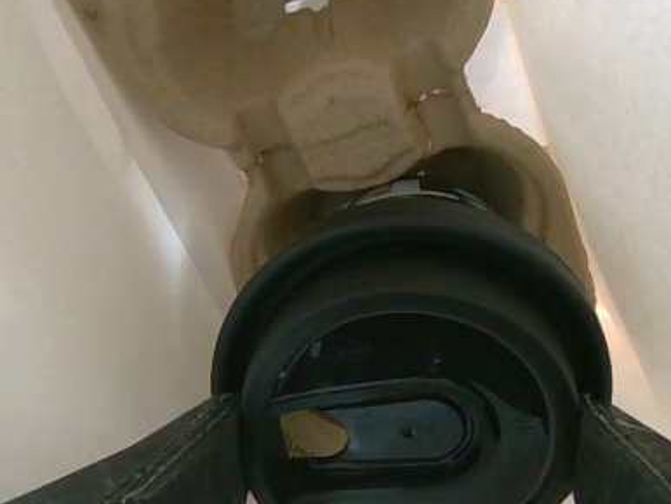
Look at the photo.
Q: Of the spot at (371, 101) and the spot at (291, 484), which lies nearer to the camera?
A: the spot at (291, 484)
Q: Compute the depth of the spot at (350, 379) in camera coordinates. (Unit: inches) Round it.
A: 5 in
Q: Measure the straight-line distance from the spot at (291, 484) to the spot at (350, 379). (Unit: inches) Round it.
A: 1 in
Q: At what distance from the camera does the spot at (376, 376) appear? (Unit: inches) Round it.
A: 5 in
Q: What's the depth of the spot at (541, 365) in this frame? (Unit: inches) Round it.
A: 5 in
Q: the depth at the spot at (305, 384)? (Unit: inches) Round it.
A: 5 in
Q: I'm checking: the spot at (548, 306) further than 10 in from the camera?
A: no
